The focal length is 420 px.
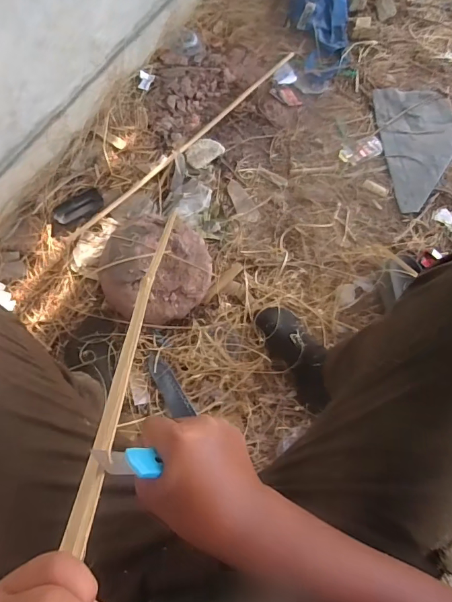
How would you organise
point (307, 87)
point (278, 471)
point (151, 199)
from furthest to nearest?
1. point (307, 87)
2. point (151, 199)
3. point (278, 471)

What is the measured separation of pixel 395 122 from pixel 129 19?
0.687 meters

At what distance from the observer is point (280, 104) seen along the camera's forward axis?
108.3 centimetres

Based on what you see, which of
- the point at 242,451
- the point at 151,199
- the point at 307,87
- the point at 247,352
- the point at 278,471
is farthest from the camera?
the point at 307,87

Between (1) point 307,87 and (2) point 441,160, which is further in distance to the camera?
(1) point 307,87

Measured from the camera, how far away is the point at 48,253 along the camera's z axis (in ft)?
2.997

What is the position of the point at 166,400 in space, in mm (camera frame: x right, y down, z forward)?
(-116, 194, 812)

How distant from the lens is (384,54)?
3.730 ft

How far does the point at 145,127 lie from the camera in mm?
1029

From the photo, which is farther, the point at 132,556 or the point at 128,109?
the point at 128,109

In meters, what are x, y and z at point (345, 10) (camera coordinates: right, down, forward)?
(0.328, -0.799, 1.147)

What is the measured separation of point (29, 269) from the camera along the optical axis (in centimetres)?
90.1

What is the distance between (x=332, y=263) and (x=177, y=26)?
2.578 feet

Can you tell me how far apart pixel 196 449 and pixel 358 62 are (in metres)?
1.183

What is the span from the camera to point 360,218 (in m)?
0.957

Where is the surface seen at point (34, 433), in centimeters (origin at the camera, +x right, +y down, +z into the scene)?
(-17.4, 12.1, 38.0)

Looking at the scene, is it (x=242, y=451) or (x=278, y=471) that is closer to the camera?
(x=242, y=451)

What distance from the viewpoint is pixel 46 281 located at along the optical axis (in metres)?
0.892

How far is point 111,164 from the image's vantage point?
98.2 centimetres

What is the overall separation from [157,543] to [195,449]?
0.489ft

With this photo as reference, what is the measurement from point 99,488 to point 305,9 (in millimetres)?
1316

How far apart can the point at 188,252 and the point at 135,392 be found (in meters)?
0.286

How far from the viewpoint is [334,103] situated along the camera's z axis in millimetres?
1088
